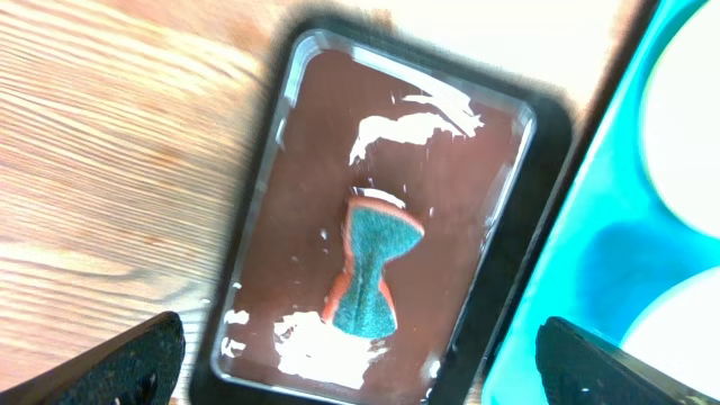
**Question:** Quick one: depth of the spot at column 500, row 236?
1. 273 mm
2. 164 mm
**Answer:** 1.

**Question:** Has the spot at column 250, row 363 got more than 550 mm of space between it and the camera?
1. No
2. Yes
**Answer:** 1.

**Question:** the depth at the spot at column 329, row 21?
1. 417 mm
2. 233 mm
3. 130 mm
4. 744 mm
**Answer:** 2.

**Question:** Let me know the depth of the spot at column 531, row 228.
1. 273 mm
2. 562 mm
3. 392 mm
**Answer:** 1.

